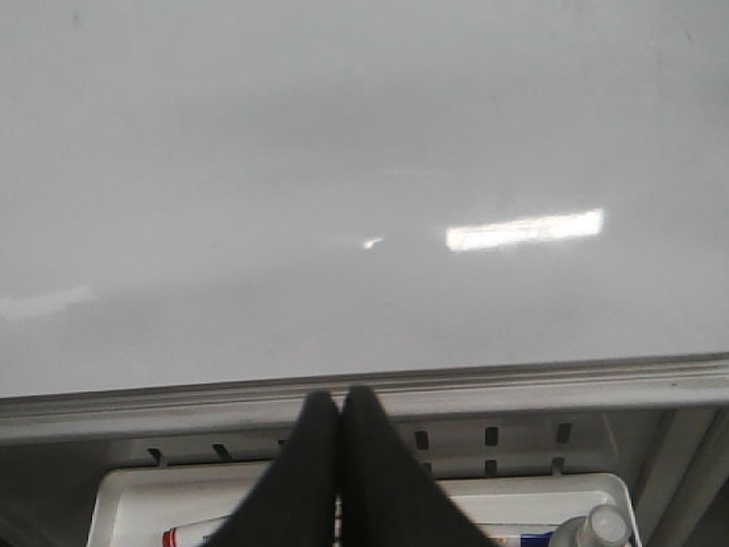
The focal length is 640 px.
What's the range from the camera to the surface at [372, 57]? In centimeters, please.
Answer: around 24.3 centimeters
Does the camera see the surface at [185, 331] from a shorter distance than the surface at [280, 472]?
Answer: no
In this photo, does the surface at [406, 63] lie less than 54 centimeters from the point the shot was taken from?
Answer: yes
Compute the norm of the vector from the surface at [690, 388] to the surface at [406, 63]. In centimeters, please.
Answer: around 15.8 centimeters
